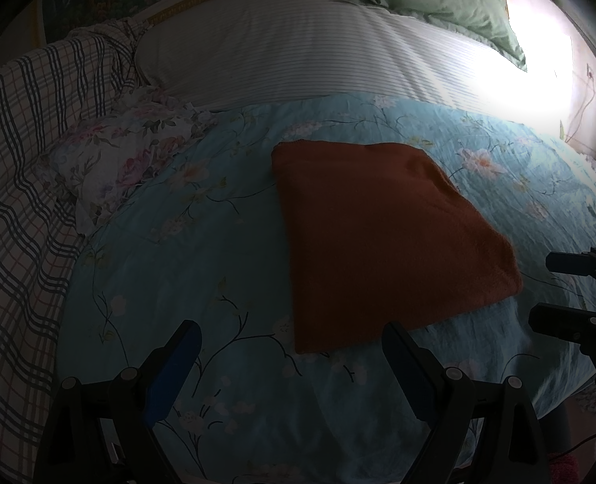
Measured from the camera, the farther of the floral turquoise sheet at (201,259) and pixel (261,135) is pixel (261,135).
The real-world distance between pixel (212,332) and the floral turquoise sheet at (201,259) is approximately 0.10 meters.
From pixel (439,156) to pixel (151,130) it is 0.62 meters.
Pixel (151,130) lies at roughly 0.46 meters from the camera.
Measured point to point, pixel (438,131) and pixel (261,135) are 0.40 meters apart.
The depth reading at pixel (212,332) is 0.21 meters.
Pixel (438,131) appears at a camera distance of 0.45 meters.
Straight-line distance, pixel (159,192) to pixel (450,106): 0.78 meters.
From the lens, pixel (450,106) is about 0.53 meters away.
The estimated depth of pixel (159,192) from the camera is 0.41 meters.
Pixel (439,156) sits 0.41 meters from the camera.
